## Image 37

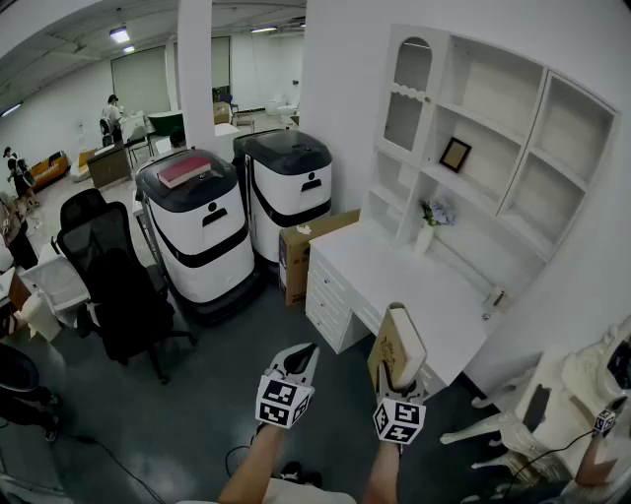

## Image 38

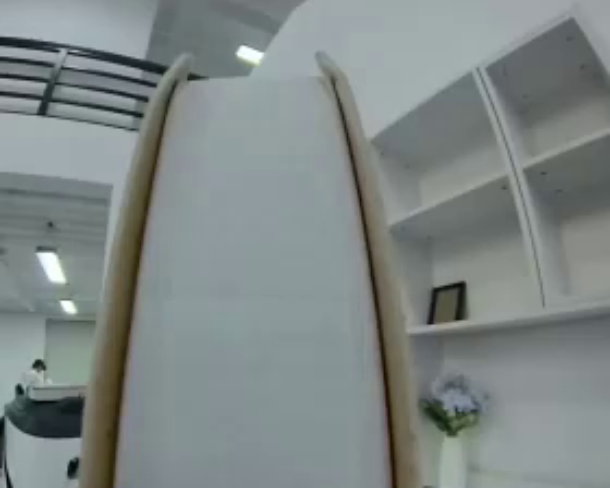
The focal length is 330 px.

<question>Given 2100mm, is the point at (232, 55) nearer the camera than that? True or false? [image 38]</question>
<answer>False</answer>
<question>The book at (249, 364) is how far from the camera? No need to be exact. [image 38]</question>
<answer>60mm</answer>
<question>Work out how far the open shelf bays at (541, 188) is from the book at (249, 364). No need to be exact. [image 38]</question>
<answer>916mm</answer>
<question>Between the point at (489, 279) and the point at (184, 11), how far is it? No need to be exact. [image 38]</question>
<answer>4165mm</answer>
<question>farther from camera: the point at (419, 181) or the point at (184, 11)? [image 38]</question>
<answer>The point at (184, 11)</answer>
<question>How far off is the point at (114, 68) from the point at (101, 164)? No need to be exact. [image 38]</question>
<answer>1169mm</answer>
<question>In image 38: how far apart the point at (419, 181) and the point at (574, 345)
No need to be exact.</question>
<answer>729mm</answer>
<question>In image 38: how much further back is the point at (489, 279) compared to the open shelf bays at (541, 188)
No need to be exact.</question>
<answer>177mm</answer>
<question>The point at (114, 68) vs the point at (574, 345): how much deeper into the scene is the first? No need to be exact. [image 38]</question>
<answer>1813mm</answer>
